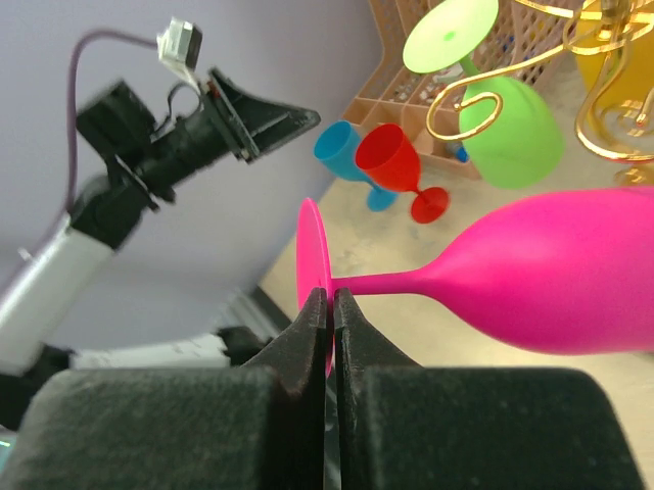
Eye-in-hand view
lens-to-spot at pixel <433, 195> distance ... 27.1 in
the spot at pixel <475, 334> depth estimate ... 21.0 in
the spot at pixel <463, 53> z distance from camera ... 10.9 in
more distant of the spot at pixel <104, 279> / the spot at pixel <84, 258> ... the spot at pixel <104, 279>
range to the spot at pixel <158, 30> ... 26.2 in
the spot at pixel <547, 312> camera depth ... 6.3 in
